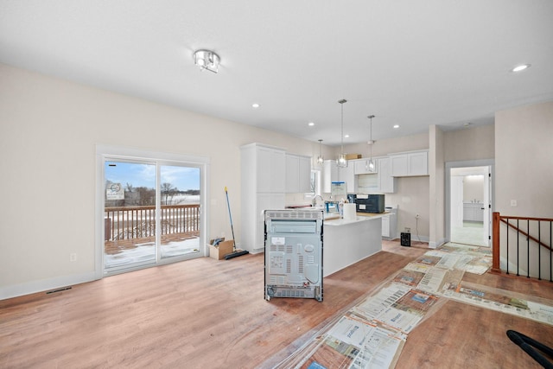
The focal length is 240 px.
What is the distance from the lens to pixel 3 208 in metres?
2.93

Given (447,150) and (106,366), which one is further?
(447,150)

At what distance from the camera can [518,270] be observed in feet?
13.0

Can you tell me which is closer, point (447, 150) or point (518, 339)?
point (518, 339)

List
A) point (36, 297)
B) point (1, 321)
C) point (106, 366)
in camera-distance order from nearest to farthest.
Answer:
point (106, 366) → point (1, 321) → point (36, 297)

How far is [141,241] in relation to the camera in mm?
4570

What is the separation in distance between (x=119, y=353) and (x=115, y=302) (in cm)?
110

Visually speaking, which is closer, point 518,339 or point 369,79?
point 518,339

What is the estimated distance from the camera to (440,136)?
19.5ft

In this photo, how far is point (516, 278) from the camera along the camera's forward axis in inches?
148

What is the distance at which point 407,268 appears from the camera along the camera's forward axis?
4199 millimetres

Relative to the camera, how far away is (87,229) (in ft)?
11.6

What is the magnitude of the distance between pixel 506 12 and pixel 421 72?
1.06m

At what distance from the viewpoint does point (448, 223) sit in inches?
246

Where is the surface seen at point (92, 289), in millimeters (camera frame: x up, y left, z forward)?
(-1449, 2536, 3270)

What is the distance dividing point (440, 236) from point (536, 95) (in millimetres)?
3386

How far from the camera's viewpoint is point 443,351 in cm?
207

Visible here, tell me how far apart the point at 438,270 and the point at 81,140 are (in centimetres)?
609

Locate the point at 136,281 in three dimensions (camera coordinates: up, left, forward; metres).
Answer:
(-1.47, 2.11, 3.60)

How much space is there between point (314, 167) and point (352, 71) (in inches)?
184

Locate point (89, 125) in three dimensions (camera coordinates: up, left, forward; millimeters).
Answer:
(884, 2813, 3576)

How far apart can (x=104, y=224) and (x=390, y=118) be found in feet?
19.0

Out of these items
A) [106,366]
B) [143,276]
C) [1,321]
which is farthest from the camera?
[143,276]
